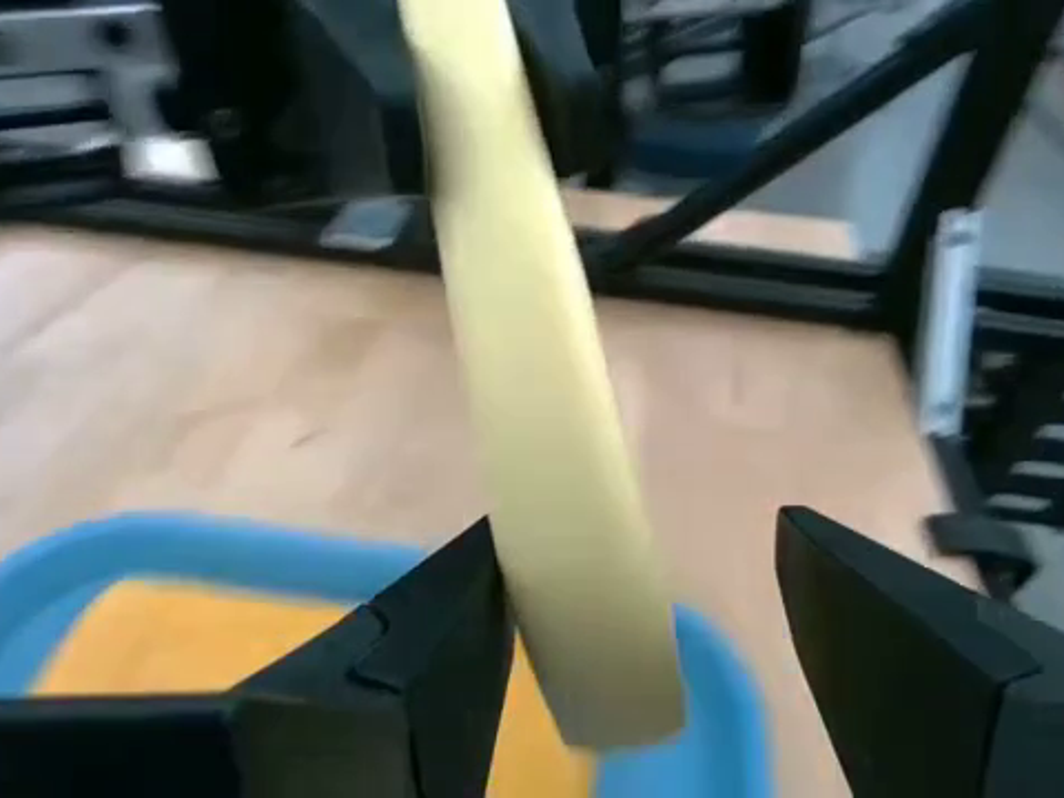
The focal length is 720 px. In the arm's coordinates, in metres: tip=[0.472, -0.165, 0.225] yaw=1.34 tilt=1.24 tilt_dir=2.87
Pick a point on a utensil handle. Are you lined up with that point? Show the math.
Utensil handle: pixel (535, 422)
Spot straight below the gripper: below the picture
Offset right in the picture ≈ -0.019 m
Offset up in the picture ≈ -0.007 m, ignoring height (the point only appears above the landing spot because of the viewpoint)
Picture right, in the arm's axes = (cos(yaw), sin(yaw)) = (cos(1.34), sin(1.34)) = (0.229, 0.973)
Picture up, in the arm's axes = (-sin(yaw), cos(yaw)) = (-0.973, 0.229)
Move = offset right × picture right + offset up × picture up = -0.019 × (0.229, 0.973) + (-0.007) × (-0.973, 0.229) = (0.002, -0.020) m
Target = tip + move = (0.472, -0.165) + (0.002, -0.020) = (0.474, -0.185) m
Distance to move = √(0.002² + (-0.020)²) = 0.02010 m
Lined up (within 0.02 m)? 0.02010 ≥ 0.02, so no
